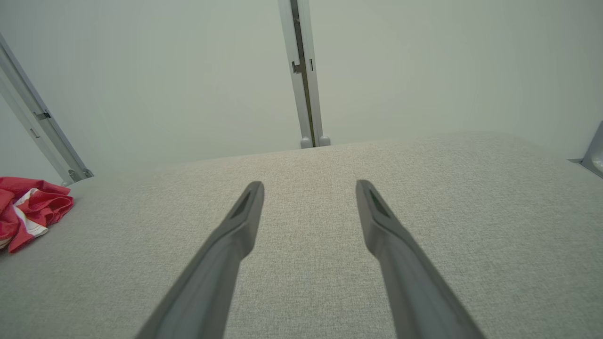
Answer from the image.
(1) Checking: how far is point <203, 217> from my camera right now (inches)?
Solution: 13.0 inches
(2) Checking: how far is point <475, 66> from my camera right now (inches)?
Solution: 27.2 inches
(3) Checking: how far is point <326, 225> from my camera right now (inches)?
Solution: 11.2 inches
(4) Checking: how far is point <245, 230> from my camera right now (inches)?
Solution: 3.3 inches
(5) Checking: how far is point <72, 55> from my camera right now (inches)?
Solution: 29.9 inches
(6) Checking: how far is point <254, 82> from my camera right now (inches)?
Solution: 30.6 inches
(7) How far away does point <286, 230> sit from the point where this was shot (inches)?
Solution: 11.3 inches
